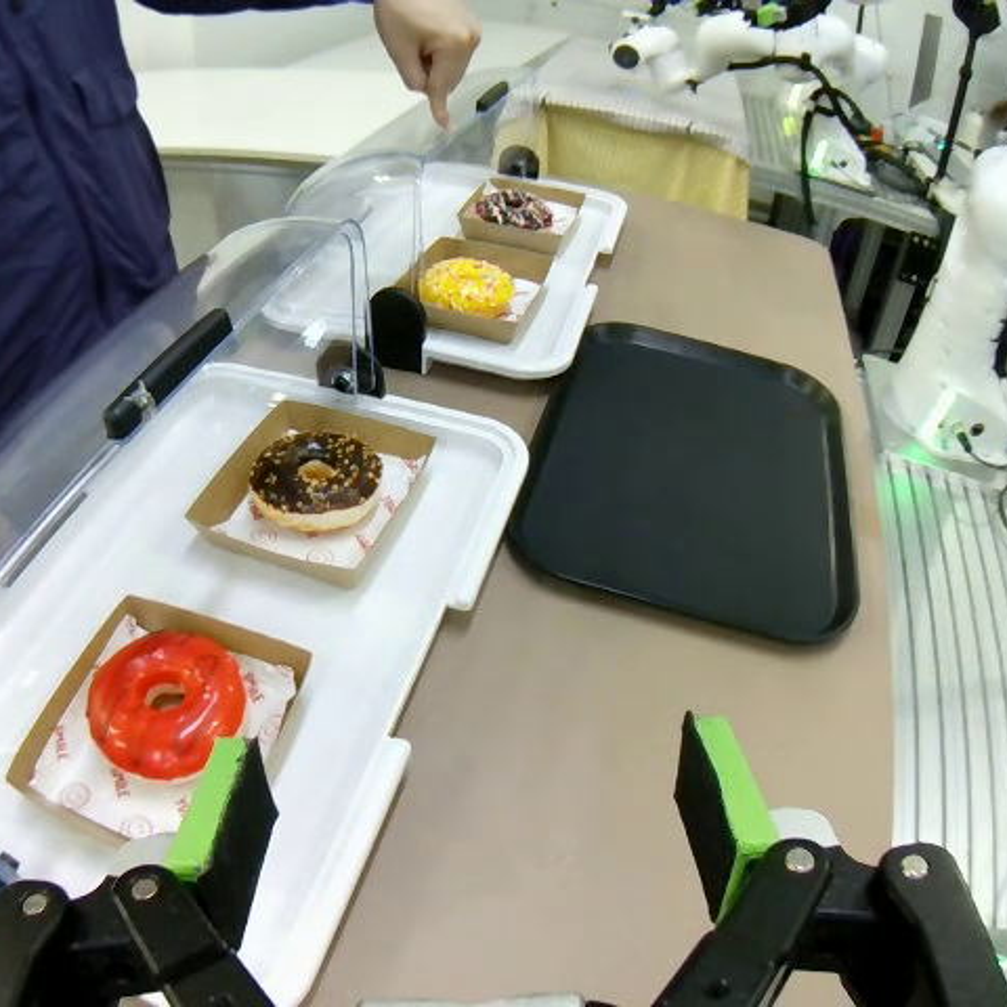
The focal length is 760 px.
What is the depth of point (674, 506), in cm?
55.7
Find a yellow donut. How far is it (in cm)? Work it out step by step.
Position in the image: (460, 284)
Edge pixels: (423, 278), (512, 293)
Size in pixels = sqrt((512 - 423)^2 + (293 - 278)^2) = 90 px
Real size ≈ 8.8 cm
Distance = focal length * real size / size in pixels = 760 * 8.8 / 90 = 74.3 cm
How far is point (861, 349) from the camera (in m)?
1.792
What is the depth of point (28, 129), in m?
0.539
